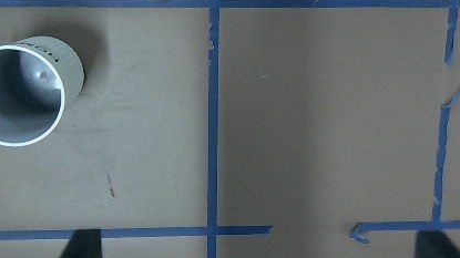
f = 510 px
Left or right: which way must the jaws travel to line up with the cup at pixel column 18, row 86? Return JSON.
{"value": "left"}
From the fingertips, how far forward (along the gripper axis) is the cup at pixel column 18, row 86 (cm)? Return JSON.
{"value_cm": 34.0}
